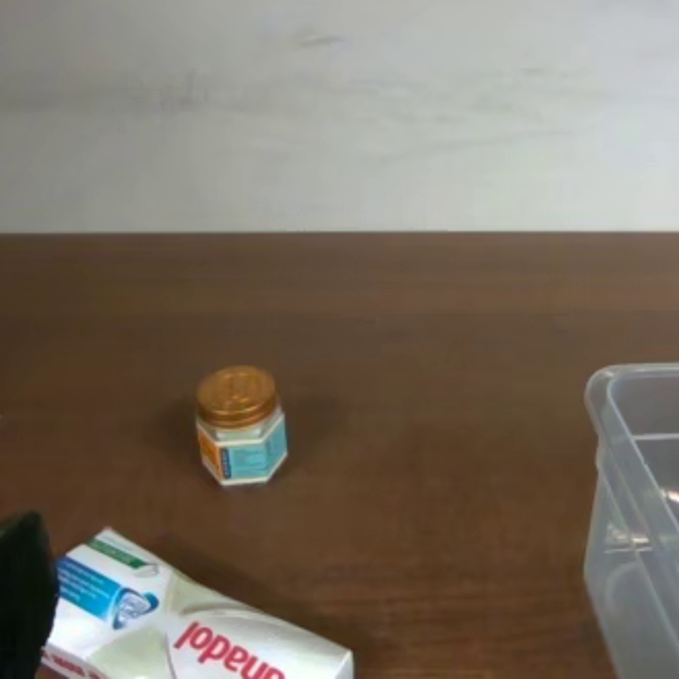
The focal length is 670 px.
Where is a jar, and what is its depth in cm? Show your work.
Location: (240, 413)
Endpoints: (241, 366), (241, 483)
Size in pixels = 483 - 366 = 117 px
Real size: about 5.9 cm
Depth = focal length * real size / size in pixels = 670 * 5.9 / 117 = 33.8 cm
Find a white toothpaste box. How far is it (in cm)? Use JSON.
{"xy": [147, 626], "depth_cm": 23.9}
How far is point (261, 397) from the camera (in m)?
0.330
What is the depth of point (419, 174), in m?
0.607
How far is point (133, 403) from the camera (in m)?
0.405
